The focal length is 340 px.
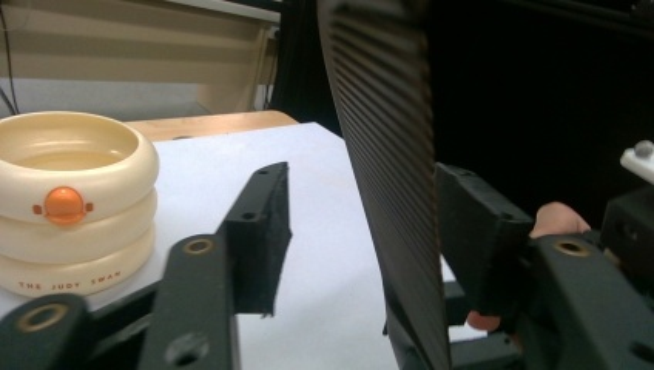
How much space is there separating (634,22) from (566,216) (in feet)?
3.134

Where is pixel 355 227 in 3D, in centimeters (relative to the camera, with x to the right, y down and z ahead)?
(3.4, 5.0, 39.7)

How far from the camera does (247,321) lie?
25.3 centimetres

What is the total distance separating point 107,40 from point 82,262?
1.462m

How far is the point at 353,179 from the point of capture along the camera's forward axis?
19.37 inches

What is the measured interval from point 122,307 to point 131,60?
5.485 feet

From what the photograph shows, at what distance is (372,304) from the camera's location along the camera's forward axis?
303 millimetres

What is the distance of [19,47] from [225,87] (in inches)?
33.02

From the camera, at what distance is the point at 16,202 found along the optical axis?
6.96 inches

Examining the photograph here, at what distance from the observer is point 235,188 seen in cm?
39.2

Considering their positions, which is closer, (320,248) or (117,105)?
(320,248)

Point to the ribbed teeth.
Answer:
[386, 154]

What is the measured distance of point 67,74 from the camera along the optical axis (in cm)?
128.9

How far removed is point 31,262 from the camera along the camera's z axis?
0.203 meters

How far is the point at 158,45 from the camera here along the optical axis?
4.810 feet

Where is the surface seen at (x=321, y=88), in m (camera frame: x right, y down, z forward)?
(-0.024, -0.431, 1.495)
